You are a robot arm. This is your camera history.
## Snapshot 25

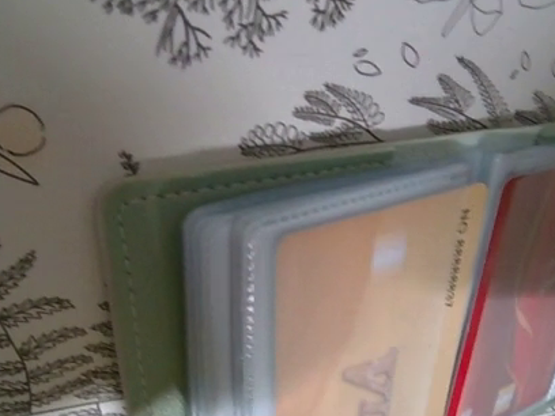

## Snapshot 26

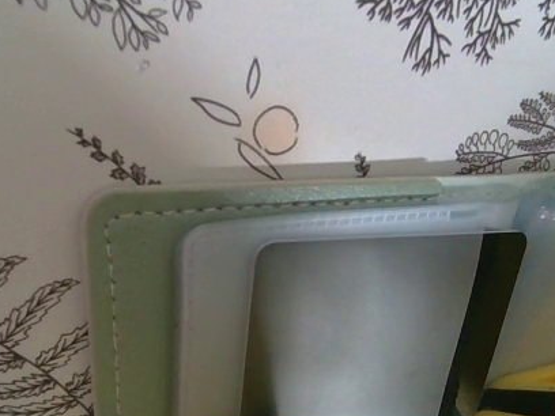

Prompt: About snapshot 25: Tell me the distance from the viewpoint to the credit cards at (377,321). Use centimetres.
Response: about 11.1 centimetres

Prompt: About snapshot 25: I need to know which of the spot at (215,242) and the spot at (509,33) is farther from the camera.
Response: the spot at (509,33)

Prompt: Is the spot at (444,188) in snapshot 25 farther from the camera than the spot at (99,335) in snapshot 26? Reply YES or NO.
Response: YES

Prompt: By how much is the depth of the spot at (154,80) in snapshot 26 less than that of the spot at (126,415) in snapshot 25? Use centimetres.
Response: 3.1 centimetres

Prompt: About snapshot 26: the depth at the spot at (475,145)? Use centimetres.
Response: about 9.7 centimetres

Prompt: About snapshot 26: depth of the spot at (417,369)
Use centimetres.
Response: about 10.3 centimetres

